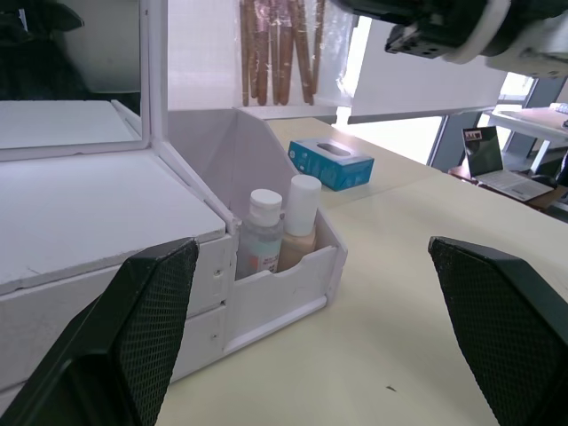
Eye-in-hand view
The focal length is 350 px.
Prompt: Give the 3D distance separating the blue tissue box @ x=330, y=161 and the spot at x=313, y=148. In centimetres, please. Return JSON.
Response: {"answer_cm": 4.7}

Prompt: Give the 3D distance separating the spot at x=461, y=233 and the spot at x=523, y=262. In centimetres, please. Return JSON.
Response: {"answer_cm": 45.2}

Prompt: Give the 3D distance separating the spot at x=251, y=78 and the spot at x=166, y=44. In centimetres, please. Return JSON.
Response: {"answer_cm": 65.6}

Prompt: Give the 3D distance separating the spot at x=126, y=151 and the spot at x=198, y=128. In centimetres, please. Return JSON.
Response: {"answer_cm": 8.9}

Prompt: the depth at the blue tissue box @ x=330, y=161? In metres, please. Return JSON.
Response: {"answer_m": 0.543}

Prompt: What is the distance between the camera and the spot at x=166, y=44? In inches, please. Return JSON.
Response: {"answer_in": 9.3}

